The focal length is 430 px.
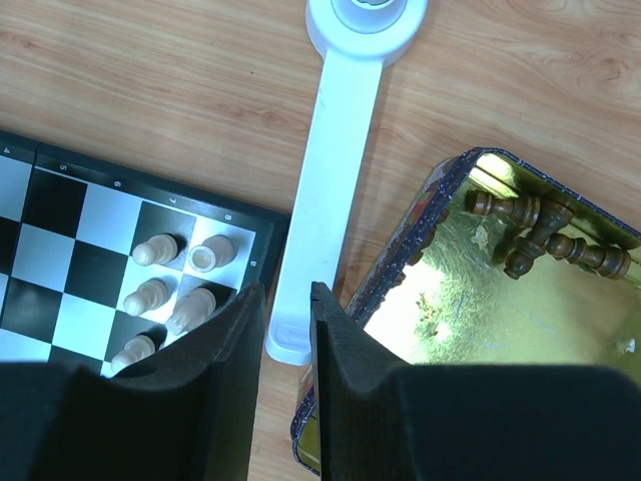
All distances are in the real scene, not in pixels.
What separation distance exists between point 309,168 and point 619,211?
0.564 ft

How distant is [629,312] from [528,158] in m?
0.102

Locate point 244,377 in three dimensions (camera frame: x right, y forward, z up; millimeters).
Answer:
(-18, 101, -32)

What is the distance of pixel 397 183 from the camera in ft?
0.787

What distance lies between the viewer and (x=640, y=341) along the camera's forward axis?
24.4cm

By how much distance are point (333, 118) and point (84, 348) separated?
18.7cm

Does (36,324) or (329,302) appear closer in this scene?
(329,302)

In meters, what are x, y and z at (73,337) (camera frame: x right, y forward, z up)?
(-0.140, 0.237, -0.055)

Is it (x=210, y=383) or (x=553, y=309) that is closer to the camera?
(x=210, y=383)

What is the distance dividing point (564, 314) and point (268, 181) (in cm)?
18.1

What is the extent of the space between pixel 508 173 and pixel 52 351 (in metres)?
0.260

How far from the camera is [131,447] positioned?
0.046 m

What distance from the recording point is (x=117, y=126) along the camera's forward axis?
23.9 cm

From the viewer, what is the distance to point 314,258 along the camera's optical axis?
226 mm

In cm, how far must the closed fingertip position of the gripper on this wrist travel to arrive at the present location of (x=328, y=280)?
8.0

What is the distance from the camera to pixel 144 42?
0.766 ft

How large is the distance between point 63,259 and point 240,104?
13.1cm

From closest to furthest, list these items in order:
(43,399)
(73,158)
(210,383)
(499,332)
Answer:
1. (43,399)
2. (210,383)
3. (73,158)
4. (499,332)

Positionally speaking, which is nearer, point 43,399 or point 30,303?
point 43,399

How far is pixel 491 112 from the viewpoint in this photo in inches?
9.22

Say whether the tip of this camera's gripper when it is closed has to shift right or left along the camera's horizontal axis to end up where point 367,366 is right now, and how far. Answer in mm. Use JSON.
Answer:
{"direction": "right", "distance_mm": 20}

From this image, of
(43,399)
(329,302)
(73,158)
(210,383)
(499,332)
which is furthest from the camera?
(499,332)

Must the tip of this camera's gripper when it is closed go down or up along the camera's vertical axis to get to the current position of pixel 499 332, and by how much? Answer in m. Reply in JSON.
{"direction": "down", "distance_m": 0.033}

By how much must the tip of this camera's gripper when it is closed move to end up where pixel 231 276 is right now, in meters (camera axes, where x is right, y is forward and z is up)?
(-0.036, 0.083, -0.001)

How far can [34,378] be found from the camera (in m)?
0.032

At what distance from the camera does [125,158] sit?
24.1 cm

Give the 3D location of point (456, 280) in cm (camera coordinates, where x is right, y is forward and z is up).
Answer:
(7.5, 24.2, -2.2)
